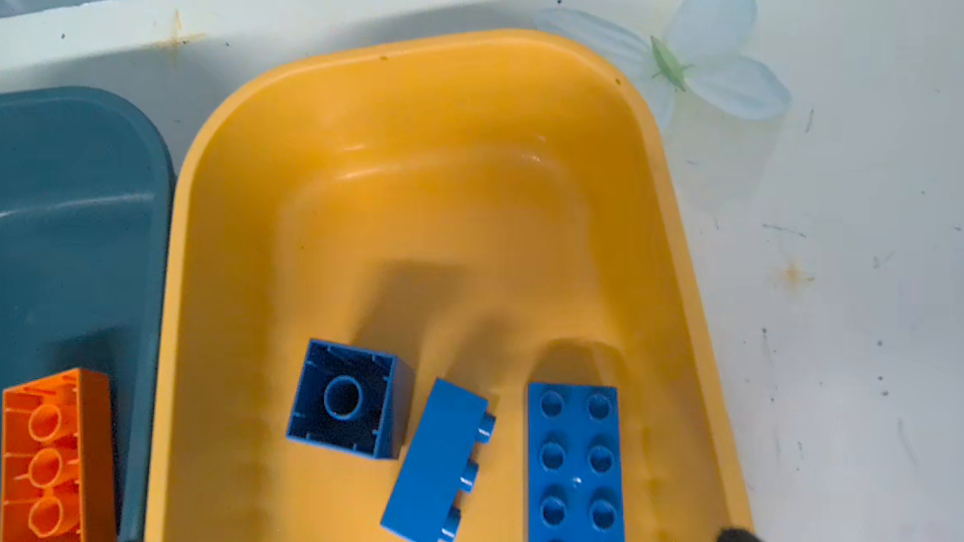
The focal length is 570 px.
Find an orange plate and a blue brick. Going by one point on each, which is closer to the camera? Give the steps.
Orange plate: at (426, 197), depth ≈ 25.4 cm
Blue brick: at (577, 495), depth ≈ 19.1 cm
Compare the depths: 19.1 < 25.4
Closer to the camera: blue brick
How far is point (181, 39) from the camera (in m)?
0.305
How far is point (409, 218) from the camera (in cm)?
25.2
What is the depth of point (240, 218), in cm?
22.6
